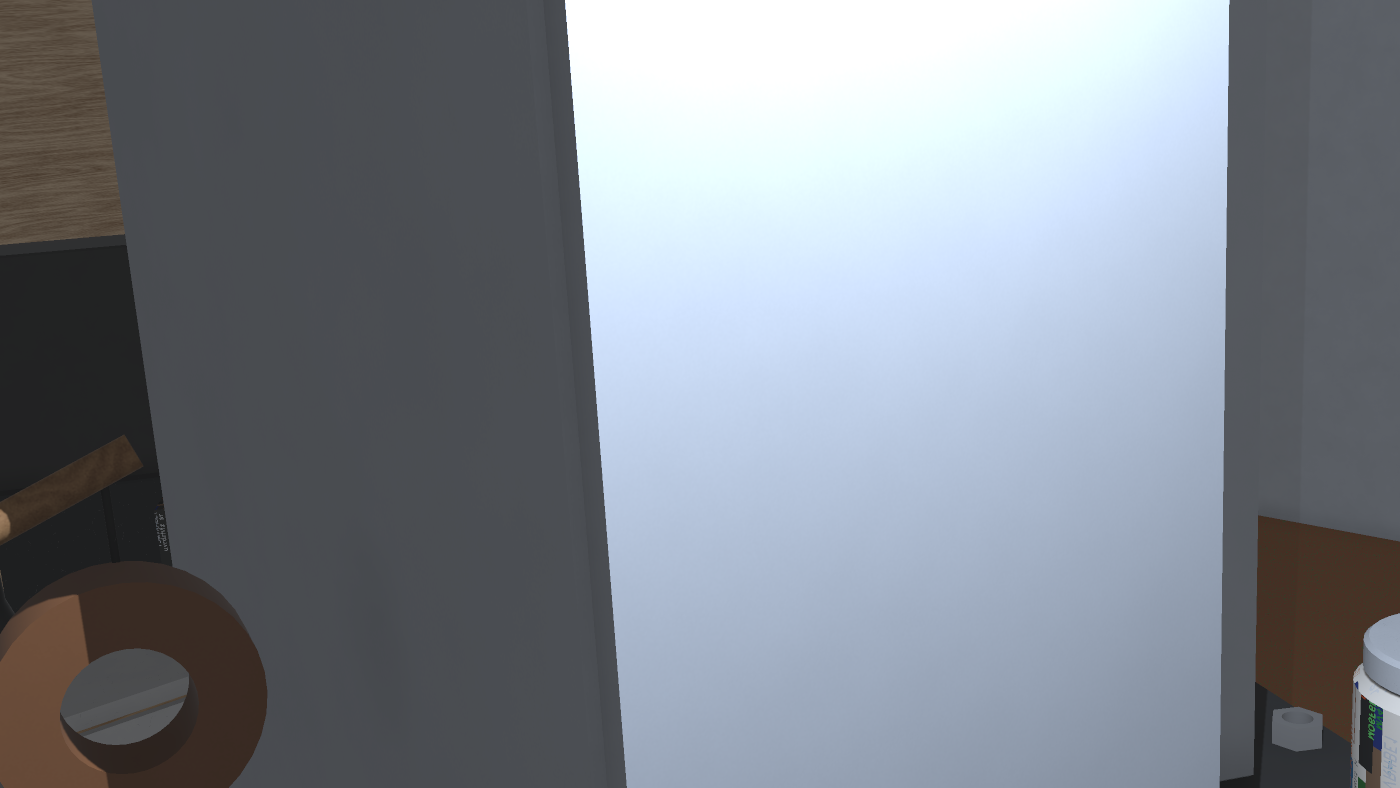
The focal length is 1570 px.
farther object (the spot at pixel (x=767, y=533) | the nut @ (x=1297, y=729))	the nut @ (x=1297, y=729)
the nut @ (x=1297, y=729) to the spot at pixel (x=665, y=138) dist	27.0 inches
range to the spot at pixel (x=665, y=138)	11.8 inches
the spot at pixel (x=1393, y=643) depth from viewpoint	25.6 inches
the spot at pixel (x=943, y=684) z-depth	14.3 inches
